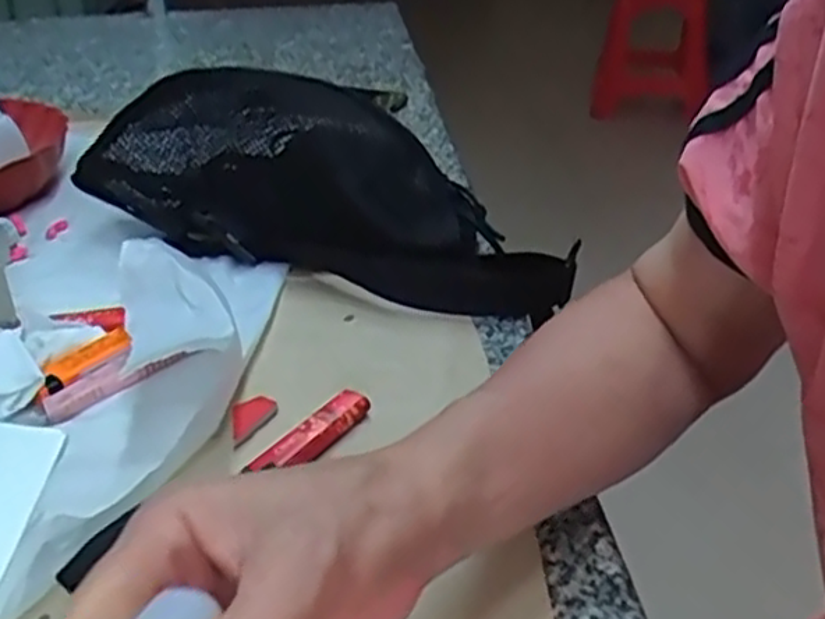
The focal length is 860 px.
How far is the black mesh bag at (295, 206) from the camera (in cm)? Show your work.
Endpoints: (105, 128), (581, 243)
Real size ≈ 33.5 cm
Size in pixels = √((581 - 105)² + (243 - 128)²) = 490 px
Depth = focal length · real size / size in pixels = 860 · 33.5 / 490 = 58.8 cm
